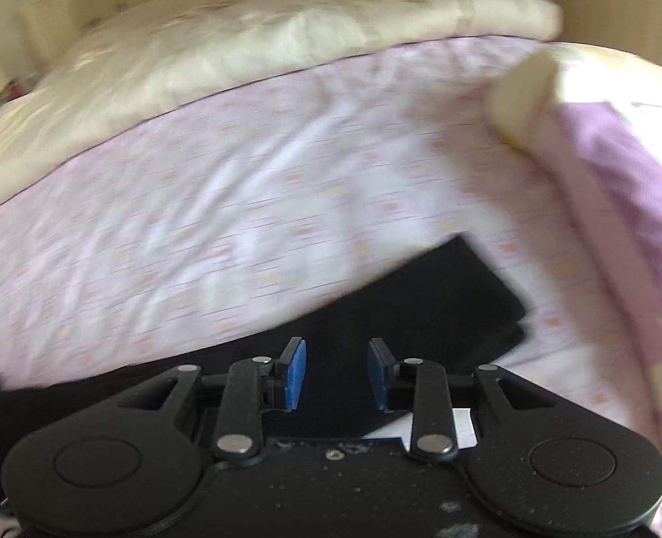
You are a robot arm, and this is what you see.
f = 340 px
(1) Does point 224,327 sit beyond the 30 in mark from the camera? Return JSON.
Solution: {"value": false}
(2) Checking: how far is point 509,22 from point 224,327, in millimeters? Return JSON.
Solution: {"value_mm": 790}
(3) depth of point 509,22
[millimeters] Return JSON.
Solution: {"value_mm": 519}
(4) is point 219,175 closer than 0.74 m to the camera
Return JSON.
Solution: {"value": true}
